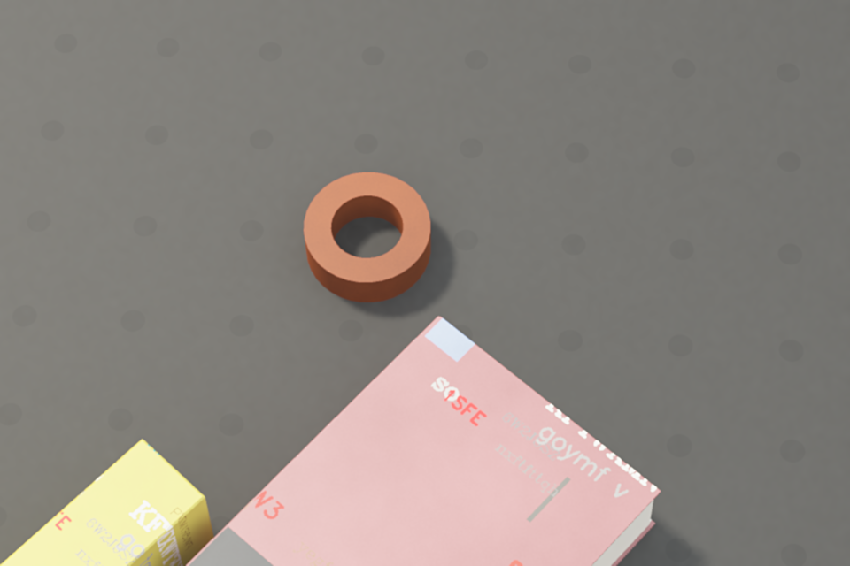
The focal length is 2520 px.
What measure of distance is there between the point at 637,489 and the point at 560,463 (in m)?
0.033

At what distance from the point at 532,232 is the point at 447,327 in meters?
0.084

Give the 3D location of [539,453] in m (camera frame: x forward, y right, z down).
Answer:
(1.040, 0.047, 0.070)

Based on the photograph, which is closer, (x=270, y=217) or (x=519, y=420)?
(x=519, y=420)

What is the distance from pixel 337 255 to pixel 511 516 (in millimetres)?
151

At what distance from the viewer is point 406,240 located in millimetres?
1107

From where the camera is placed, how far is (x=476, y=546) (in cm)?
102.1

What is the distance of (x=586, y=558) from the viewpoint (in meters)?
1.018

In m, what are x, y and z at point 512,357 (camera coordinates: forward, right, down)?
(1.100, 0.038, 0.033)

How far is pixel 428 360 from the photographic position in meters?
1.061

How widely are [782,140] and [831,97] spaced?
33mm

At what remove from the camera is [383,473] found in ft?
3.402

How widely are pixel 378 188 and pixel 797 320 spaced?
194mm

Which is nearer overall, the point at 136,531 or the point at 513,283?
the point at 136,531

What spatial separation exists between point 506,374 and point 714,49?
0.214m

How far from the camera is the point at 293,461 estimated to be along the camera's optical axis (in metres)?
1.041

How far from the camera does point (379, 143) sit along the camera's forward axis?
3.783ft

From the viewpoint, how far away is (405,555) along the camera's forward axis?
102.0 cm

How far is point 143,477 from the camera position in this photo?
3.365 ft

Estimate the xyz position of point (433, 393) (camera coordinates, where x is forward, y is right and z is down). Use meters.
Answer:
(1.054, 0.004, 0.046)

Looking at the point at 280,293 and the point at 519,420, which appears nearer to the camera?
the point at 519,420
